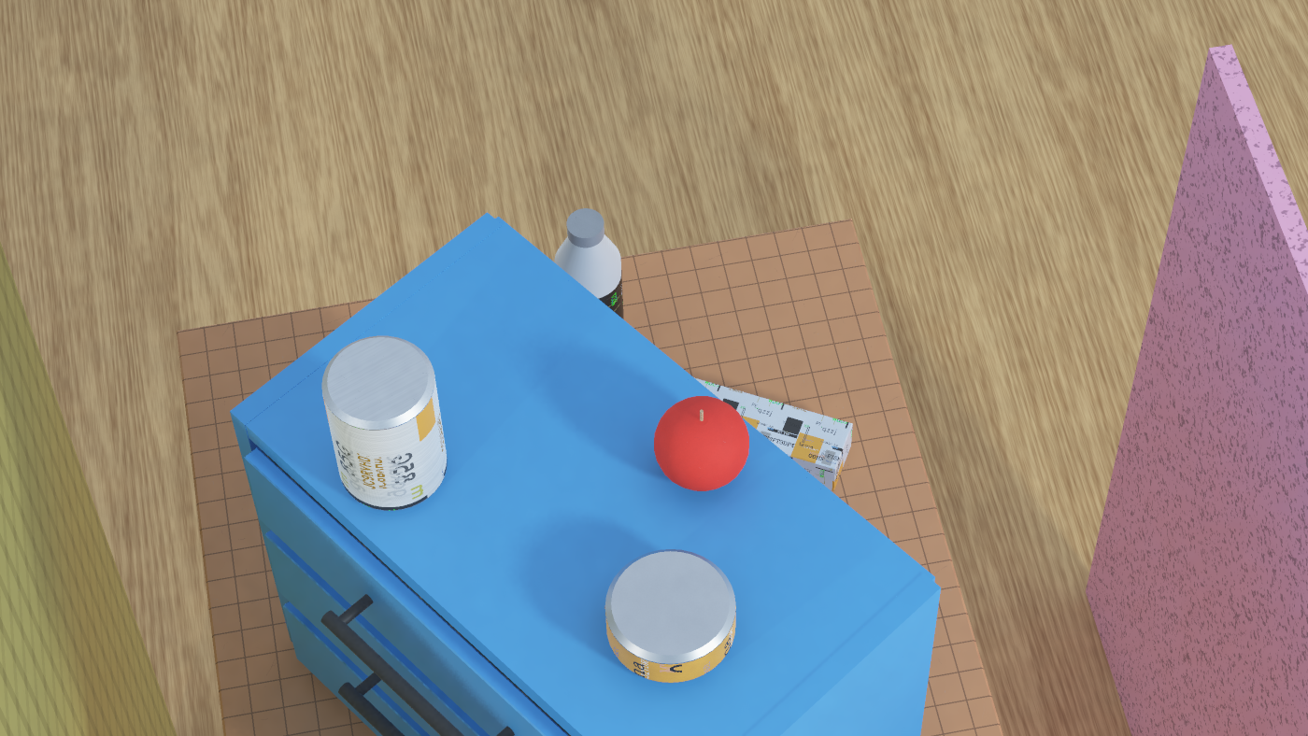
> Please report the distance between the lens and the can @ column 670, row 615.
[A] 0.37 meters
[B] 0.82 meters
[C] 1.79 meters
[D] 3.91 meters
C
> Find the depth of the point at column 531, row 28.
[A] 6.46 meters
[B] 1.12 meters
[C] 3.60 meters
[D] 2.01 meters
C
> Estimate how far the point at column 410, row 123 lies from the can @ column 670, row 615 in the physical scene.
[A] 1.82 meters
[B] 3.31 meters
A
